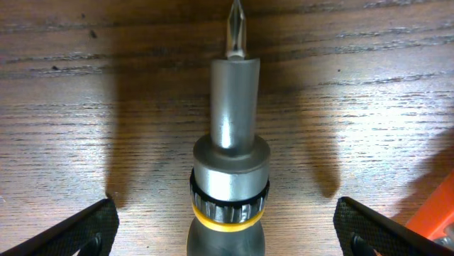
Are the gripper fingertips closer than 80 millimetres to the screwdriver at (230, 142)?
Yes
